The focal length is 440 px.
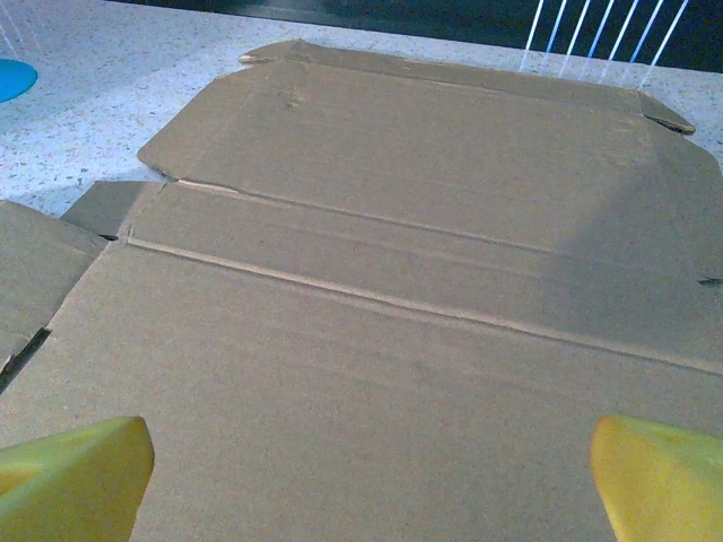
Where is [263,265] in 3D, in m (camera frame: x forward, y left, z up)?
(0.217, 0.049, 0.005)

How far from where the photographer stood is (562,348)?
0.633 ft

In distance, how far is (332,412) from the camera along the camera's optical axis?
0.17 metres

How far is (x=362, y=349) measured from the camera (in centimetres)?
18.8

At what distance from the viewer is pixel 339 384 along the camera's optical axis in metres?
0.18

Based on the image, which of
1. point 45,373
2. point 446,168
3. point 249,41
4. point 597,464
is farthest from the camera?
point 249,41

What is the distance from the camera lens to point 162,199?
0.25 meters

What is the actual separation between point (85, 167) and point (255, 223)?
118mm

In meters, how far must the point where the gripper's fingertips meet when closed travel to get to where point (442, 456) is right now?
0.08

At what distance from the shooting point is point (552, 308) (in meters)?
0.21

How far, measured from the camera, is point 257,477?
0.503 ft

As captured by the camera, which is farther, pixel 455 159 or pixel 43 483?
pixel 455 159

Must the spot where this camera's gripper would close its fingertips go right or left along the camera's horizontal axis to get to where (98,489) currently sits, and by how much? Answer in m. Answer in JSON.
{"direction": "left", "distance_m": 0.048}

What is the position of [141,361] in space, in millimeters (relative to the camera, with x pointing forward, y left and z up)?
(180, 91, -35)

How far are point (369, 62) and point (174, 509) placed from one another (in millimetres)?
346

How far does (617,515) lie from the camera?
8.5 cm

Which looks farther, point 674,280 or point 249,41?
point 249,41

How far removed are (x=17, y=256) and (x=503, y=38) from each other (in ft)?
1.33

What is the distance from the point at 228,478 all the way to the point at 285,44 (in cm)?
35.9

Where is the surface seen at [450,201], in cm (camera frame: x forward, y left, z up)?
(25.5, -5.0, 4.3)

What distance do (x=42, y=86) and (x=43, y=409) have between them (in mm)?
273

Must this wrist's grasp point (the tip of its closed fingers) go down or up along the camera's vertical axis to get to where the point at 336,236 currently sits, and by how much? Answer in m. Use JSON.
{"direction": "up", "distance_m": 0.055}

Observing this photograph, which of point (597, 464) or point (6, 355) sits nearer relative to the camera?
point (597, 464)

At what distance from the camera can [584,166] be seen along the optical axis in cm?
28.3

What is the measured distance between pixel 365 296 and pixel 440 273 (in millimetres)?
40

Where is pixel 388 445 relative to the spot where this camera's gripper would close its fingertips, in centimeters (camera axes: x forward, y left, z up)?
(6.9, -0.8, -2.8)

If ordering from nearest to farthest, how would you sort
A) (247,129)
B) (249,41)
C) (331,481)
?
(331,481) → (247,129) → (249,41)
